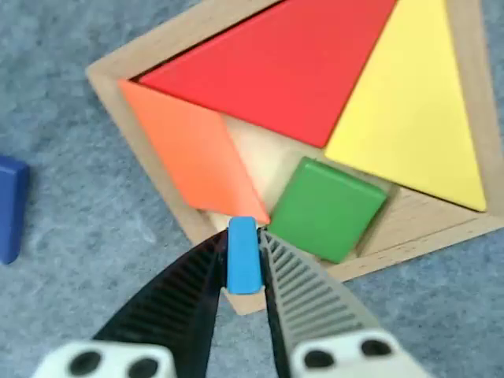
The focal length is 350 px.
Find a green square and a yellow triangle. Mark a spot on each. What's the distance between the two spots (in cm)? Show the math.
Green square: pixel (327, 208), depth: about 13.5 cm
Yellow triangle: pixel (409, 118), depth: about 11.9 cm
Offset in the image plane: about 3.9 cm
Depth offset = 13.5 - 11.9 = 1.6 cm
Total distance = sqrt(offset in the image plane^2 + depth offset^2) = sqrt(3.9^2 + 1.6^2) = 4.2 cm
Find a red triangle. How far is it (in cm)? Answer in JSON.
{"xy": [291, 64], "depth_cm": 11.3}
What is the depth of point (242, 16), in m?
0.109
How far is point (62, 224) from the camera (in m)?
0.153
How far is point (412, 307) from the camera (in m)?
0.167
